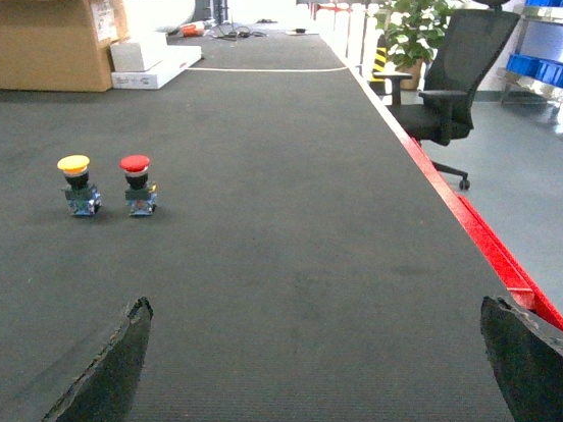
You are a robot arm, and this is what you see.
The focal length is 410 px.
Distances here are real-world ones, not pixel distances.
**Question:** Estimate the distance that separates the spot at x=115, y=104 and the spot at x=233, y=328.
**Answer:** ~86.5 cm

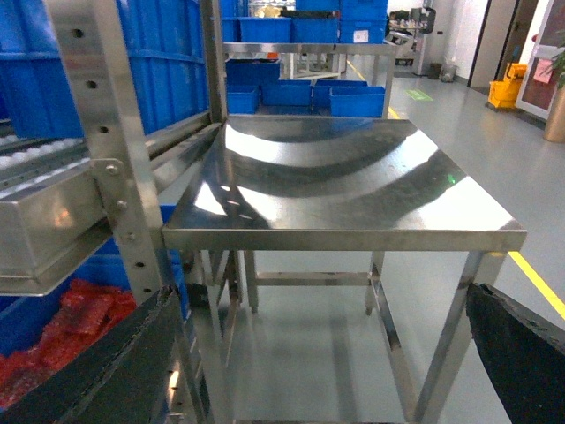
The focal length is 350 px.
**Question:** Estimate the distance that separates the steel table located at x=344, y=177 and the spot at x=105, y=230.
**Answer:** ~43.0 cm

